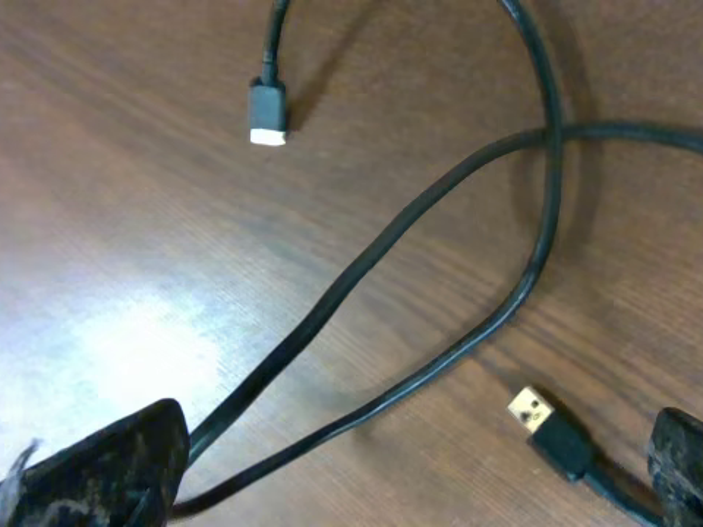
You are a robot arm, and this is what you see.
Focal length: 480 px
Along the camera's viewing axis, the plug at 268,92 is 20.8 cm out.
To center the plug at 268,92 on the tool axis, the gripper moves 6.8 cm left and 5.2 cm up.
